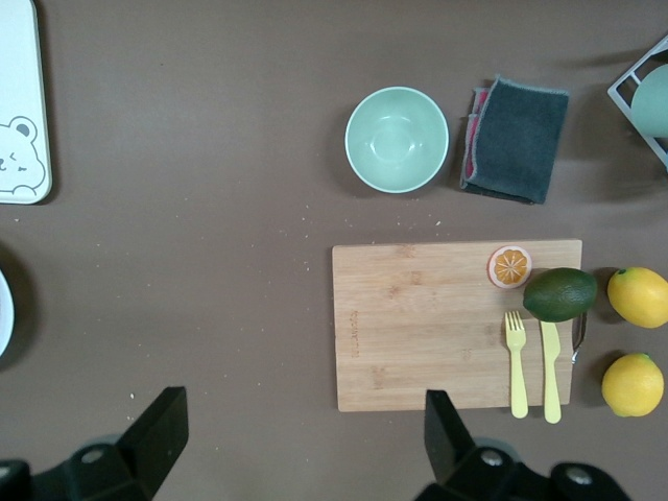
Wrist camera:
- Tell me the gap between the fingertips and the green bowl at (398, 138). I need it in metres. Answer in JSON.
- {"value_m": 0.402}
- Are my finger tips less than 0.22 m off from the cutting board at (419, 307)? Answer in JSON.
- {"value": false}
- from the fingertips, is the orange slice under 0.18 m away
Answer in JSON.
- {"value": false}
